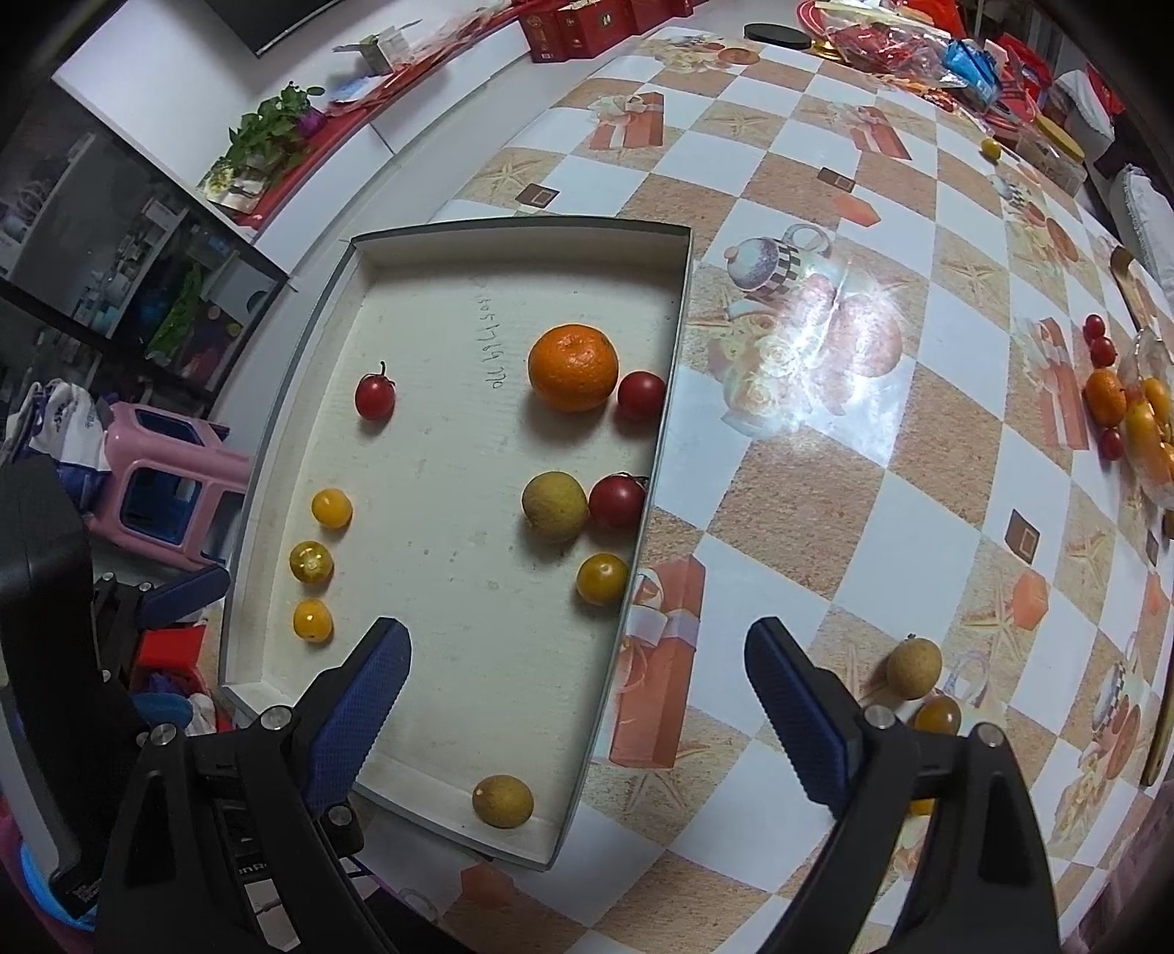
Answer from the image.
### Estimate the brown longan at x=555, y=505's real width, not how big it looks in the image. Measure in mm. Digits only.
25

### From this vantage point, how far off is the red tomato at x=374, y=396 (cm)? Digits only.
21.0

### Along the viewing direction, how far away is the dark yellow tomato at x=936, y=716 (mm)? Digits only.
127

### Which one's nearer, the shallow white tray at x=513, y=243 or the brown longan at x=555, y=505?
brown longan

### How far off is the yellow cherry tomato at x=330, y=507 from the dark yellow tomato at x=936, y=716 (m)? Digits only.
0.298

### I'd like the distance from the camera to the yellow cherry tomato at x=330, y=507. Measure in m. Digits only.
0.205

